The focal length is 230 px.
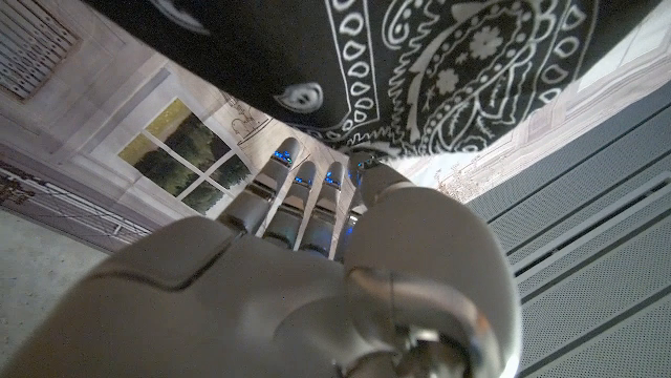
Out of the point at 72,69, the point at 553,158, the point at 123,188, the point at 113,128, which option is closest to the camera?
the point at 72,69

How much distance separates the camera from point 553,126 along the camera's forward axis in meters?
0.597

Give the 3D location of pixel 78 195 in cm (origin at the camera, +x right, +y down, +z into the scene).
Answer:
(-49.7, -0.2, 44.3)

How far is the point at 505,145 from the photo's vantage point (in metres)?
0.598

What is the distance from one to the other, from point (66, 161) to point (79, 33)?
0.209m

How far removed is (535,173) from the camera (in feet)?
4.426

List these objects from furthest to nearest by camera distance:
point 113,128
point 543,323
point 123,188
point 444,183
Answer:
point 543,323 > point 444,183 > point 123,188 > point 113,128

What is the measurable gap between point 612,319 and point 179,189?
155.3 centimetres

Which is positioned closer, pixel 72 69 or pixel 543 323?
pixel 72 69

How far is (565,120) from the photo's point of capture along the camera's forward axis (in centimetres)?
59.4

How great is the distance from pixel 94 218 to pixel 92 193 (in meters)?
0.053

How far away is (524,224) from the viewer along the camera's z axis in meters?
1.245

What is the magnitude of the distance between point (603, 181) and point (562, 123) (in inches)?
38.19

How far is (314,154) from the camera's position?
50.7 centimetres

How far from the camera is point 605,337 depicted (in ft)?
2.966

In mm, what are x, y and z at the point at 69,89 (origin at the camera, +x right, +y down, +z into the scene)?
(-426, -156, 368)

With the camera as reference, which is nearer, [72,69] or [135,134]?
[72,69]

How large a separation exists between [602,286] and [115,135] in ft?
5.500

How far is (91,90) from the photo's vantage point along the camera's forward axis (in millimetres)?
375

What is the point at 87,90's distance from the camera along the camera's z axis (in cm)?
37.4

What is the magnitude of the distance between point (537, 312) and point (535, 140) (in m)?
0.832

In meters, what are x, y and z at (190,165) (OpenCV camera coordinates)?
(-0.308, -0.060, 0.480)

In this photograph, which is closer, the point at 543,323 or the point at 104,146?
the point at 104,146
